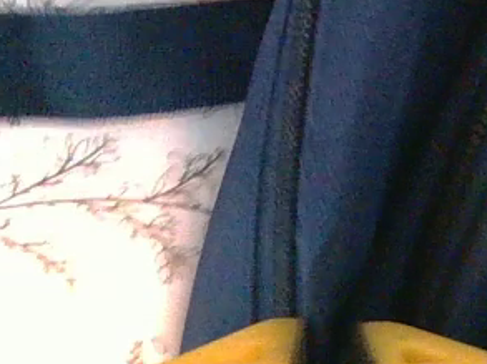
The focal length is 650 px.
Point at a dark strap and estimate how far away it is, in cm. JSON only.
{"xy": [14, 60], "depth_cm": 13.9}
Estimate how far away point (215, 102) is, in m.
0.156
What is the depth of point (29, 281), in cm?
14.7
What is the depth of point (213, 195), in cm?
15.9
